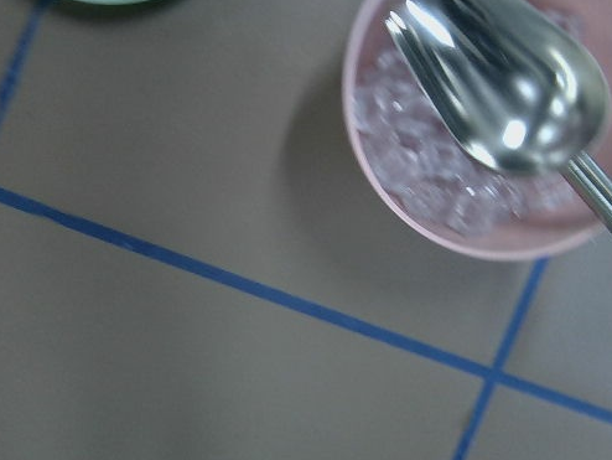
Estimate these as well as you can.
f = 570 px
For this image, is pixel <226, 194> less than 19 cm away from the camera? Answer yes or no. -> no
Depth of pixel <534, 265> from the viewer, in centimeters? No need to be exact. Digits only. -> 44
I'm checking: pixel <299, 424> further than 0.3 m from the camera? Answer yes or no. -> yes
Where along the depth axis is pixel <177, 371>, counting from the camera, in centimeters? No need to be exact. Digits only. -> 41
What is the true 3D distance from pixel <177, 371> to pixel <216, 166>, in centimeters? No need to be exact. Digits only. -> 15
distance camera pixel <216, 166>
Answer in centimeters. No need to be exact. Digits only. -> 40
